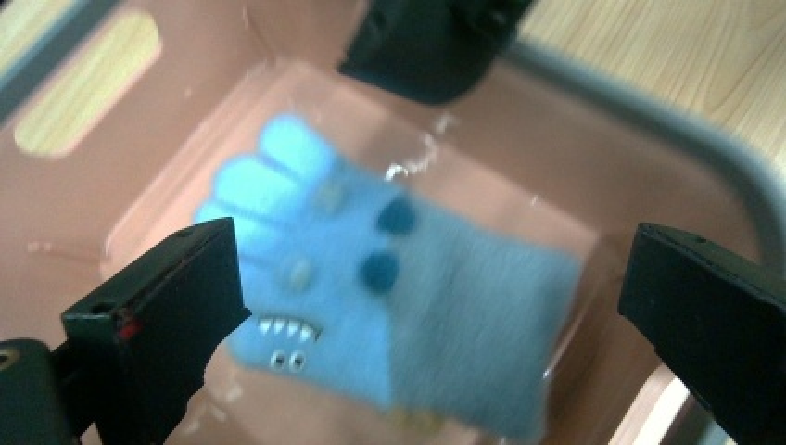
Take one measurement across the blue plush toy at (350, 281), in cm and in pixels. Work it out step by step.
Physical size ≈ 19.5 cm
Edge pixels: (202, 205), (541, 380)
Size in the image = √((541 - 202)² + (380 - 205)²) = 382 px
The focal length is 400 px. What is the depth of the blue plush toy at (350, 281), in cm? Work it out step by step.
Distance = focal length · physical size / size in the image = 400 · 19.5 / 382 = 20.4 cm
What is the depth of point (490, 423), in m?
0.177
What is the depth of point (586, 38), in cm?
23.1
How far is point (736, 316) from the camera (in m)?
0.064
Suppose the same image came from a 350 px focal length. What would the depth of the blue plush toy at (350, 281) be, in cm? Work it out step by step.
Distance = focal length · physical size / size in the image = 350 · 19.5 / 382 = 17.9 cm
